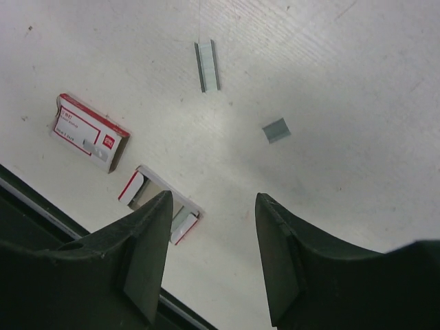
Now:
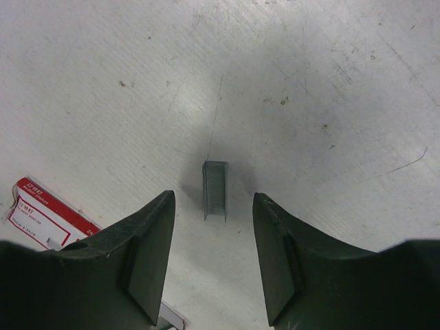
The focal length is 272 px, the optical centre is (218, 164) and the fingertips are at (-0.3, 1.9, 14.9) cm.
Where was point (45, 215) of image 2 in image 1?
[81, 118]
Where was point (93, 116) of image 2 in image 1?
[113, 28]
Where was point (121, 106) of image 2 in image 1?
[132, 13]
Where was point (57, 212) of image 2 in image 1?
[90, 114]
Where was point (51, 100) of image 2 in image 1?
[83, 22]
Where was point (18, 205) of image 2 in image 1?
[60, 114]
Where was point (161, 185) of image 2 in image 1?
[166, 74]
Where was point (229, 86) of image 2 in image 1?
out of view
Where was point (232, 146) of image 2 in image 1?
[215, 26]
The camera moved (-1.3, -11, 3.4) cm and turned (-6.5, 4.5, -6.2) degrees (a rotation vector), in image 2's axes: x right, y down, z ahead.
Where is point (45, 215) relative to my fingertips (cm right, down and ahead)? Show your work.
In image 1: (81, 118)
Lens distortion: small
Corrected for the turn = (81, 118) rotated by (6.5, -4.5, 6.2) degrees = (56, 66)
Parallax in y = 66 - 215 = -149 px
Pixels from centre = 66 - 164 = -98 px
Depth = (focal length * move down - pixels from centre * move ahead) / parallax = (272 * (-11) - (-98) * 3.4) / (-149) = (-2992 - (-333.2)) / (-149) = -2658.8 / (-149) = 17.8 cm
Right of the camera: about -11.5 cm
Down from the camera: about 3.4 cm
Offset = (right, down, depth) - fingertips = (-11.5, 3.4, 17.8) - (-0.3, 1.9, 14.9) = (-11.2, 1.5, 2.9) cm
Is that point where the fingertips would close? no
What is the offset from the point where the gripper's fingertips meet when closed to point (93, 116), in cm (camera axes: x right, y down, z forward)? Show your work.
In image 1: (113, 28)
Lens distortion: small
Corrected for the turn = (113, 28) rotated by (6.5, -4.5, 6.2) degrees = (98, -32)
Parallax in y = -32 - 116 = -148 px
Pixels from centre = -32 - 164 = -196 px
Depth = (focal length * move down - pixels from centre * move ahead) / parallax = (272 * (-11) - (-196) * 3.4) / (-148) = (-2992 - (-666.4)) / (-148) = -2325.6 / (-148) = 15.7 cm
Right of the camera = (x - centre x) * depth / focal length = (93 - 218) * 15.7 / 272 = -7.2 cm
Down from the camera = (y - centre y) * depth / focal length = (116 - 164) * 15.7 / 272 = -2.8 cm
Offset = (right, down, depth) - fingertips = (-7.2, -2.8, 15.7) - (-0.3, 1.9, 14.9) = (-6.9, -4.7, 0.8) cm
Is that point where the fingertips would close? no
